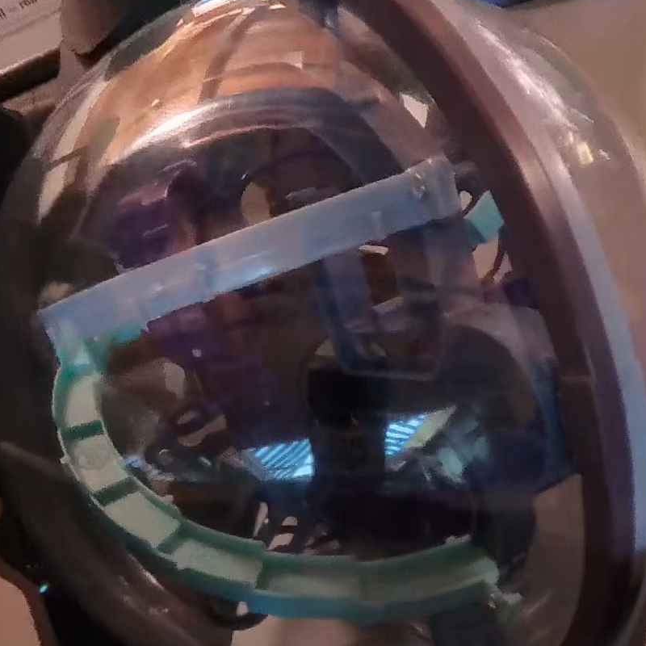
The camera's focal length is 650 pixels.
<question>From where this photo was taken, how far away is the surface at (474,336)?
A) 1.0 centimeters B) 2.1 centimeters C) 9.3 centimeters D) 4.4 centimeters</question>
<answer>C</answer>
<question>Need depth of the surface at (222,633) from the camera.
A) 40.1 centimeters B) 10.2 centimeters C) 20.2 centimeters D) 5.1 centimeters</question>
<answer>B</answer>
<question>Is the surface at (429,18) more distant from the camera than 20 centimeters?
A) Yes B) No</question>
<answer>B</answer>
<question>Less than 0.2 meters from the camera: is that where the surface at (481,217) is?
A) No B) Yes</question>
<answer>B</answer>
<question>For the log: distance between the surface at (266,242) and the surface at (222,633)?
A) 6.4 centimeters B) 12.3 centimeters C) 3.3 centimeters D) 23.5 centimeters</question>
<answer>A</answer>
